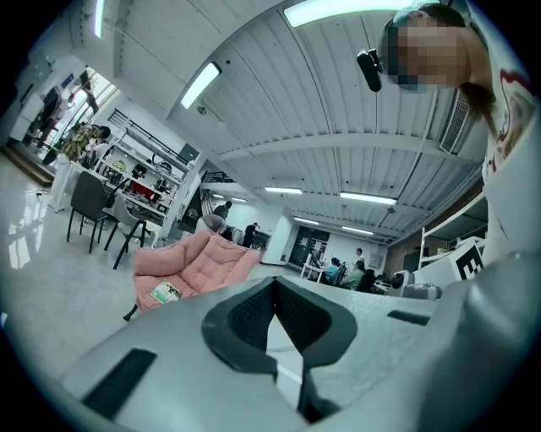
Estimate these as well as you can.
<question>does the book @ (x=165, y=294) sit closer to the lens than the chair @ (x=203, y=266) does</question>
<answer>yes</answer>
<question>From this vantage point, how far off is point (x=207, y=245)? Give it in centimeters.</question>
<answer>103.7 cm</answer>
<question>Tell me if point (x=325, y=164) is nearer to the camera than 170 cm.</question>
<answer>no</answer>
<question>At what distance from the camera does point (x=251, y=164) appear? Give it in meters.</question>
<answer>3.494 m</answer>
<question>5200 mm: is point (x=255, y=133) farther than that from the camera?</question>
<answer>no</answer>
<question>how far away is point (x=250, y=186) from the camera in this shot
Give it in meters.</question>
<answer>4.719 m</answer>
